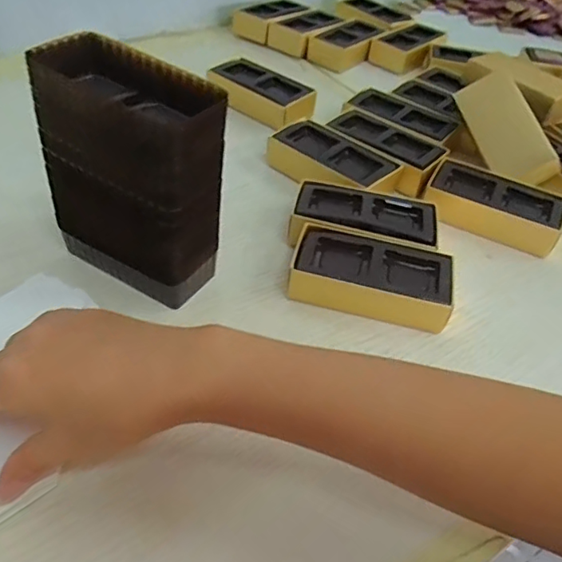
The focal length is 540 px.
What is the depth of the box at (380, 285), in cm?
39.6
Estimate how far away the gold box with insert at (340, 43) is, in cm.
71.7
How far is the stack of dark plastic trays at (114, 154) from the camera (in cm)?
36.0
